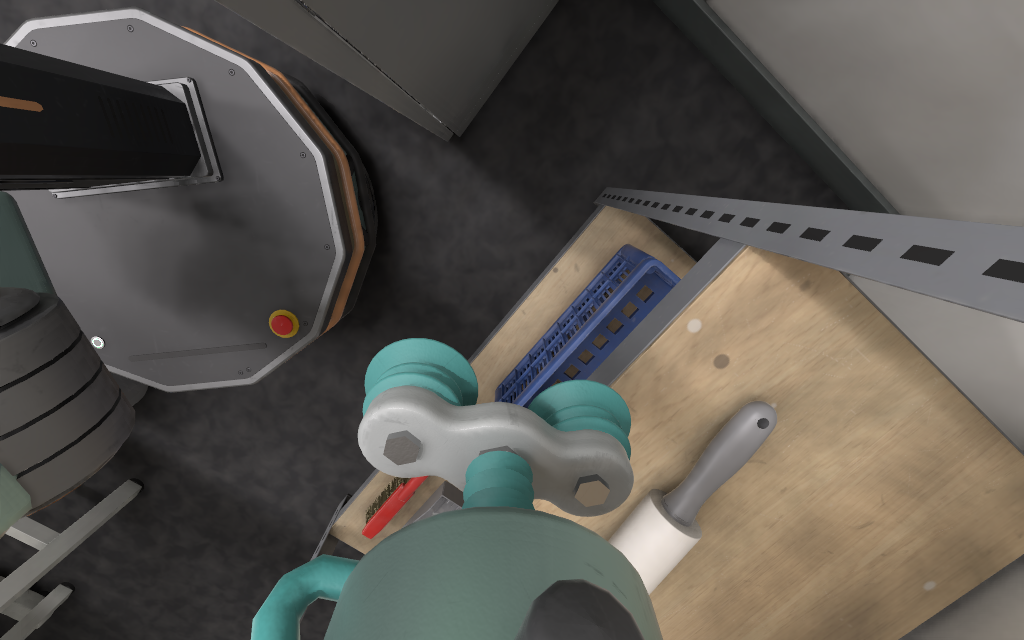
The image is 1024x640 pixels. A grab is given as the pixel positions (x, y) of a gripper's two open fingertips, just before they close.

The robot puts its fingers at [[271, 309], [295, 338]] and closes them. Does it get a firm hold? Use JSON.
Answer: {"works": true}

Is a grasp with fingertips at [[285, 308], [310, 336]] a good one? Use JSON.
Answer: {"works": false, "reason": "slips"}

